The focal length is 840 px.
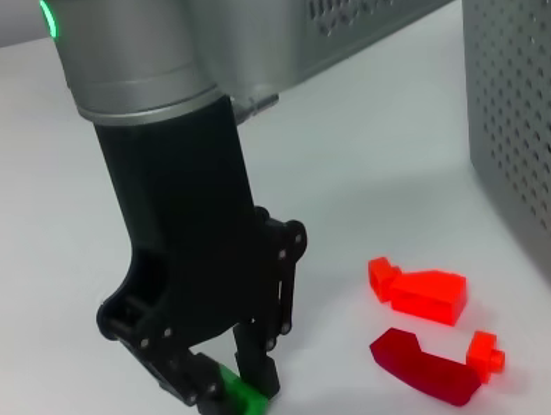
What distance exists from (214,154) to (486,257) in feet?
0.663

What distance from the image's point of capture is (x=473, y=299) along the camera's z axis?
0.404m

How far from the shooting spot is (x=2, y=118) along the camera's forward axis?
2.064 ft

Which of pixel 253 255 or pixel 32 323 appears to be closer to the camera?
pixel 253 255

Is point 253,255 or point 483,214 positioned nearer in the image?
point 253,255

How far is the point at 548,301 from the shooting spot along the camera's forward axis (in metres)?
0.396

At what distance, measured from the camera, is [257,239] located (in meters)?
0.303

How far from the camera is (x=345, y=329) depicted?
0.403 meters

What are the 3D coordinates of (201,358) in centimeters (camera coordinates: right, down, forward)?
(-2.8, 5.8, 32.5)

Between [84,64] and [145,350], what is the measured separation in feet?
0.339

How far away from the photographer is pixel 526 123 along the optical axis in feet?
1.182

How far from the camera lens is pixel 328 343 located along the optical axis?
397mm

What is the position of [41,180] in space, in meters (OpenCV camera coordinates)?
(-0.152, -0.017, 0.551)

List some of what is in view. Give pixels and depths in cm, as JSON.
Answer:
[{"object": "small green block", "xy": [243, 407], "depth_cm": 35.5}]

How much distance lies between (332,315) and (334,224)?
0.070m

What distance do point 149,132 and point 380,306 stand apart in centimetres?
19.0

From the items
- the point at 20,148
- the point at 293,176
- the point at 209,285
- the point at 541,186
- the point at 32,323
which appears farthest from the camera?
the point at 20,148

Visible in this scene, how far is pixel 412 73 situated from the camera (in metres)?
0.587
